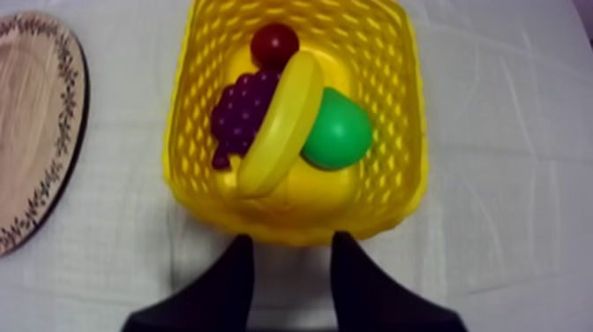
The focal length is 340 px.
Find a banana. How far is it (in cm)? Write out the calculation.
Pixel: (281, 119)
Endpoints: (250, 197), (317, 60)
Apparent size = sqrt((317 - 250)**2 + (197 - 60)**2) = 153 px
Physical size ~ 12.4 cm
Depth = focal length * physical size / apparent size = 340 * 12.4 / 153 = 27.6 cm
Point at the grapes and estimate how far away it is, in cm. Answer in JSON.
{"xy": [236, 110], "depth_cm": 27.6}
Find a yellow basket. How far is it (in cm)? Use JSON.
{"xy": [402, 106], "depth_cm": 27.3}
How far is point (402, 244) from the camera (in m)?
0.33
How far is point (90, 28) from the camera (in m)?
0.32
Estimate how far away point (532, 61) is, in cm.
42.1
